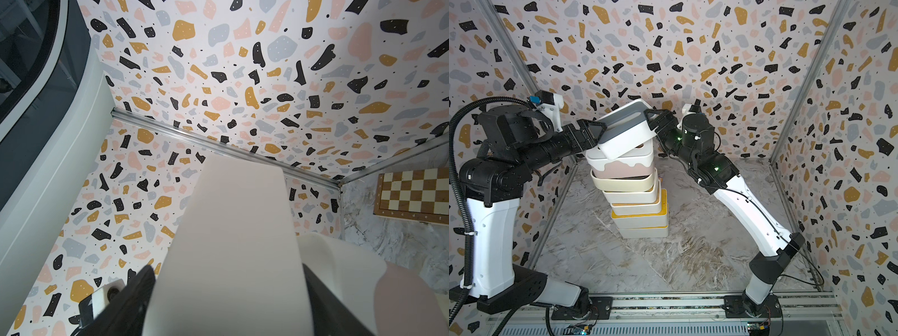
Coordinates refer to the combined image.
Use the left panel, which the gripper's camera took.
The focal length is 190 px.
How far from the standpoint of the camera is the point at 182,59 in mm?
486

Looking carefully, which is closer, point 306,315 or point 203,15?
point 306,315

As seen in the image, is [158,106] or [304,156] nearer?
[158,106]

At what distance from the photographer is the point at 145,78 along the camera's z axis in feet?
1.86

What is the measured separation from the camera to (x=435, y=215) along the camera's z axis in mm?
420

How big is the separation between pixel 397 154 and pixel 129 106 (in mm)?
917

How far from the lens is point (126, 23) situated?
1.441 ft

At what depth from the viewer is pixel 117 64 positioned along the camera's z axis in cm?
54.3

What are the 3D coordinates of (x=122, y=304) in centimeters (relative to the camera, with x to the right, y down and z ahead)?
(-3.7, 4.6, 6.9)

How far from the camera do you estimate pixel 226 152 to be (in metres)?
0.76

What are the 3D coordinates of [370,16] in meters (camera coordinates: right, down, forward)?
(0.256, -0.248, 0.328)

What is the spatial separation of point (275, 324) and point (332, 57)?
1.568 feet

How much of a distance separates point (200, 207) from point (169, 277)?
0.114ft

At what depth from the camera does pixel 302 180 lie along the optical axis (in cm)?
80.8

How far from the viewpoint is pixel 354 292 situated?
111mm

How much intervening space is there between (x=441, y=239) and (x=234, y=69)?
23.64 inches

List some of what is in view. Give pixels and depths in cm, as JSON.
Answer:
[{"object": "wooden chessboard", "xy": [434, 197], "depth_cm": 43.1}]

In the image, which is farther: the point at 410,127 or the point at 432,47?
the point at 410,127
